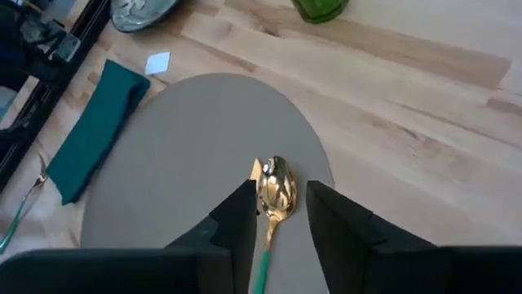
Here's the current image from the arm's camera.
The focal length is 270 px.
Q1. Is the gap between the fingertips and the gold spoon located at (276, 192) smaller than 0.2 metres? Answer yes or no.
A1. Yes

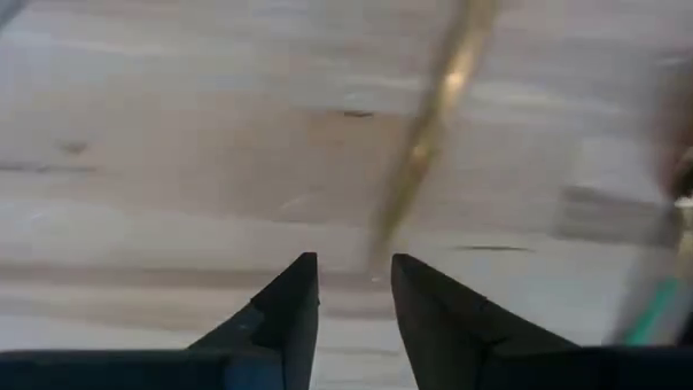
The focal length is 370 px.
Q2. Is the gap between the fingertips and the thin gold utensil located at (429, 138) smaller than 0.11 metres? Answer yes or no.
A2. Yes

